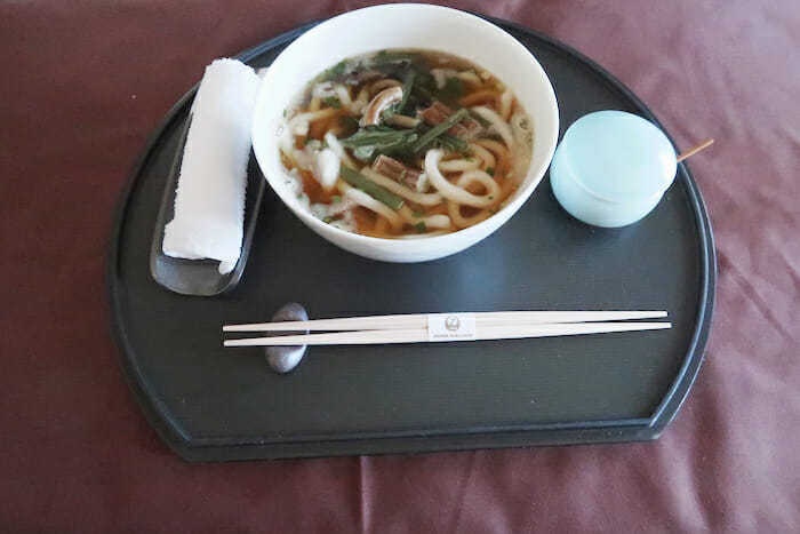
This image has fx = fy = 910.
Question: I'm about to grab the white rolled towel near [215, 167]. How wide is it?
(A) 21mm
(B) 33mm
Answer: B

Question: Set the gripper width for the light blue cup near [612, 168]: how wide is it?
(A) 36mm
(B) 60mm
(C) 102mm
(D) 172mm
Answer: B

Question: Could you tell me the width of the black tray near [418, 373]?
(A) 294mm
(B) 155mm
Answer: A

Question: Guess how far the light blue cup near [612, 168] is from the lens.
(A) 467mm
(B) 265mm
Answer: A

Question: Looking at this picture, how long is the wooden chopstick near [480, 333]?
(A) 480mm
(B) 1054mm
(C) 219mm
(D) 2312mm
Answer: C

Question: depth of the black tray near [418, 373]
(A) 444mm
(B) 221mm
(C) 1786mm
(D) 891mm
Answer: A

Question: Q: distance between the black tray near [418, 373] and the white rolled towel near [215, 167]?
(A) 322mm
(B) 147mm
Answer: B

